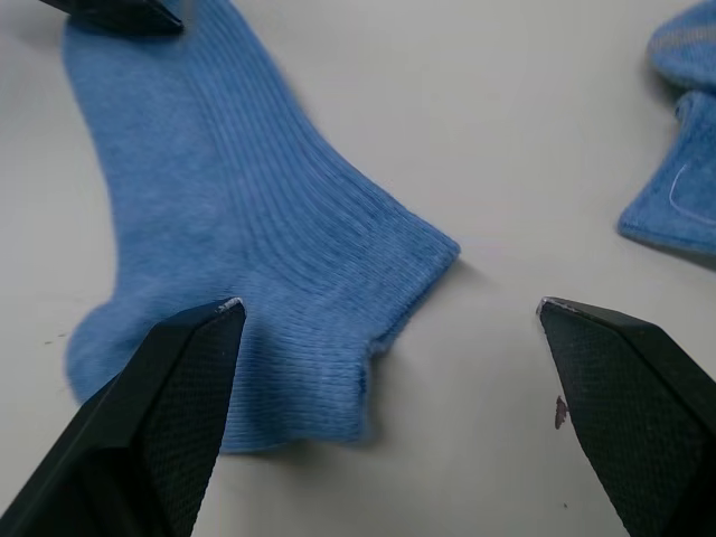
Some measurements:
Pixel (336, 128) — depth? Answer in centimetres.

Looks like 14.1 centimetres.

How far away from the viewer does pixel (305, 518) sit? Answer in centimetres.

It's about 8.7 centimetres away.

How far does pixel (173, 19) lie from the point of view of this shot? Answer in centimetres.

Pixel (173, 19) sits about 18.4 centimetres away.

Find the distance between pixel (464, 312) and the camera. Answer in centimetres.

About 10.6 centimetres from the camera.

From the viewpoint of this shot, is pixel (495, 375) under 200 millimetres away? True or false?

true

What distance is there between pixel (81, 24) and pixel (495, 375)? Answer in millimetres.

Close to 222 millimetres.

